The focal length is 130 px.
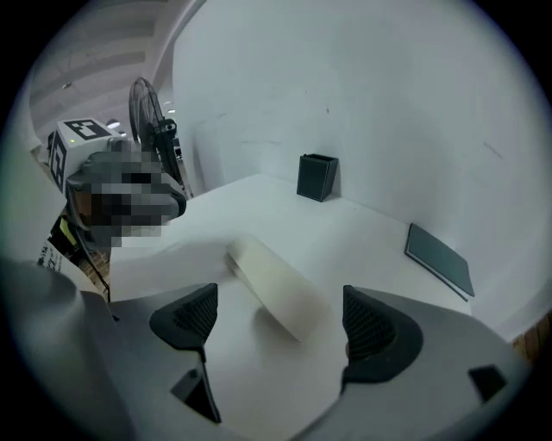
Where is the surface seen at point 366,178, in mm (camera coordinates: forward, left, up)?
(337, -266, 128)

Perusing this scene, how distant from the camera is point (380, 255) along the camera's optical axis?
9.11 inches

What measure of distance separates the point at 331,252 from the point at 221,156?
83.9cm

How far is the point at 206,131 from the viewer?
28.49 inches

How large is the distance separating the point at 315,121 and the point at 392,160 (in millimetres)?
258

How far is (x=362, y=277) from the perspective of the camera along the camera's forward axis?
19.7cm

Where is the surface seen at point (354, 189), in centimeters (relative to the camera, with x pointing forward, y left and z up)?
(37.6, -24.5, 10.3)

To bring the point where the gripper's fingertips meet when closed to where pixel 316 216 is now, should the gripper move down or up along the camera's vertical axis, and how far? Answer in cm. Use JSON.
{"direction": "up", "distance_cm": 6.5}

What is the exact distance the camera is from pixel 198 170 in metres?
1.086

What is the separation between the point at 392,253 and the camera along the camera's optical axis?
23.2 cm

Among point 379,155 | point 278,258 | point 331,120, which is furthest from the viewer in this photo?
point 331,120

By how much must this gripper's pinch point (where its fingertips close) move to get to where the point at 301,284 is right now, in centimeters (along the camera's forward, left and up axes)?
(7.9, -4.3, -4.4)

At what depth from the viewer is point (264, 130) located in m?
0.474

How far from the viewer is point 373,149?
0.944 ft

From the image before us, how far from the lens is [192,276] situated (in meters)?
0.195

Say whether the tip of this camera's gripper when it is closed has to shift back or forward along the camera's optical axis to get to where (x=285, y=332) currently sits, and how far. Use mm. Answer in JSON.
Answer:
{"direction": "forward", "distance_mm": 32}

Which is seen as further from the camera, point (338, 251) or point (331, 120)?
point (331, 120)

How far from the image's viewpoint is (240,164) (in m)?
0.669

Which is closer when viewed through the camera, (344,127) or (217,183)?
(344,127)

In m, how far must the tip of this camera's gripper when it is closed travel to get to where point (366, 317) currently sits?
0.077

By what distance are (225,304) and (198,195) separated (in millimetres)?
1568

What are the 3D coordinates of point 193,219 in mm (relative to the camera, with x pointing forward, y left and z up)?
(318, 229, 6)

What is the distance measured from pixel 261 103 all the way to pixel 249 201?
1.342 feet

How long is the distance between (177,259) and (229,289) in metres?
0.135

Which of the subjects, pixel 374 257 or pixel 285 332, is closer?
pixel 285 332

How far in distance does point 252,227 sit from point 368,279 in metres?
0.259

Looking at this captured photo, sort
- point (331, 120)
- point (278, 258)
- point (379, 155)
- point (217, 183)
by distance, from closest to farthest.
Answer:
point (278, 258)
point (379, 155)
point (331, 120)
point (217, 183)
